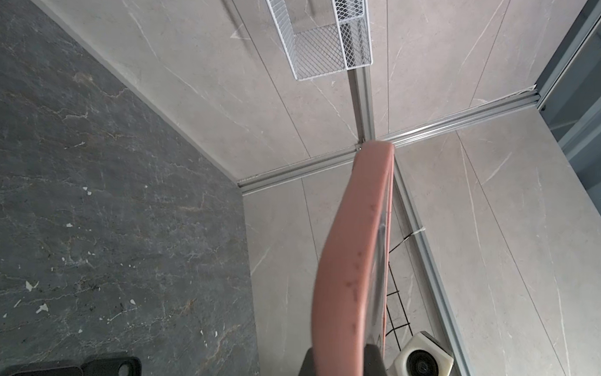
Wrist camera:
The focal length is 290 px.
Is the pink phone case at (354, 246) or the spot at (208, 19) the nearer one? Reply in plain English.
The closer one is the pink phone case at (354, 246).

Is it the spot at (190, 169) or the spot at (61, 246) that's farther from the camera? Reply in plain English.
The spot at (190, 169), I'd say.

Which of the spot at (103, 57) and the spot at (143, 375) is at the front, depth-wise? Reply in plain English.
The spot at (143, 375) is closest.

Okay, the spot at (502, 46) versus the spot at (132, 112): which one's closer to the camera? Reply in plain English.
I'd say the spot at (132, 112).

Please compute the straight-line distance between the spot at (502, 46) and the pink phone case at (354, 246). Reply in plain English.
Just about 81.4 cm.

